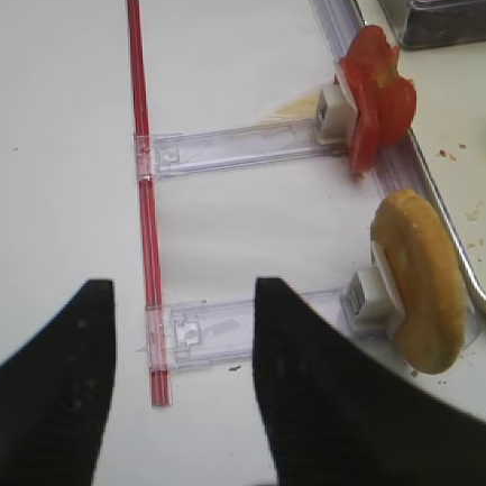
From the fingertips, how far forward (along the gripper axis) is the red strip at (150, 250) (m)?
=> 0.225 m.
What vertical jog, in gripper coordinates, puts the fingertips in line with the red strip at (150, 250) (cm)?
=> 10.1 cm down.
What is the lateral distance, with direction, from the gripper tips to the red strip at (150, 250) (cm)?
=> 1.8 cm left.
